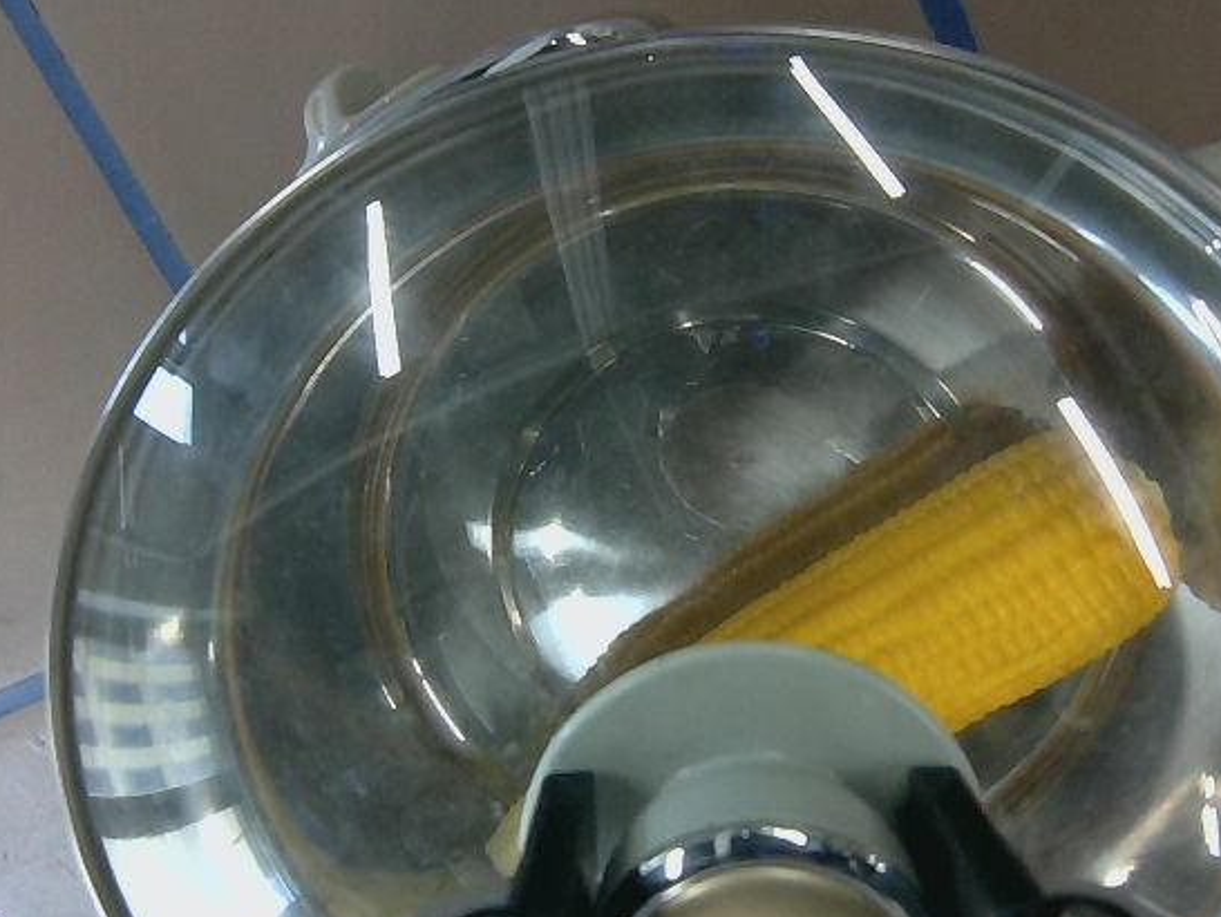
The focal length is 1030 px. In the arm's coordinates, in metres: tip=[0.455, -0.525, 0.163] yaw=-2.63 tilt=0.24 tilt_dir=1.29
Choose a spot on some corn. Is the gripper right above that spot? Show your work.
Corn: pixel (960, 575)
Spot straight below the gripper: (785, 617)
Error right in the image ≈ 0.038 m
Error up in the image ≈ 0.012 m
Image right, in the arm's axes = (cos(yaw), sin(yaw)) = (cos(-2.63), sin(-2.63)) = (-0.872, -0.490)
Image up, in the arm's axes = (-sin(yaw), cos(yaw)) = (0.490, -0.872)
Move = error right · image right + error up · image up = 0.038 · (-0.872, -0.490) + 0.012 · (0.490, -0.872) = (-0.027, -0.029) m
Target = tip + move = (0.455, -0.525) + (-0.027, -0.029) = (0.428, -0.554) m
Length of the move = √((-0.027)² + (-0.029)²) = 0.040 m
Lined up (within 0.02 m)? 0.040 ≥ 0.02, so no
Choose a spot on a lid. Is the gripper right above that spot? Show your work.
Lid: pixel (401, 466)
Spot straight below the gripper: (785, 617)
Error right in the image ≈ -0.092 m
Error up in the image ≈ 0.030 m
Image right, in the arm's axes = (cos(yaw), sin(yaw)) = (cos(-2.63), sin(-2.63)) = (-0.872, -0.490)
Image up, in the arm's axes = (-sin(yaw), cos(yaw)) = (0.490, -0.872)
Move = error right · image right + error up · image up = -0.092 · (-0.872, -0.490) + 0.030 · (0.490, -0.872) = (0.095, 0.019) m
Target = tip + move = (0.455, -0.525) + (0.095, 0.019) = (0.550, -0.506) m
Length of the move = √(0.095² + 0.019²) = 0.097 m
Lined up (within 0.02 m)? 0.097 ≥ 0.02, so no
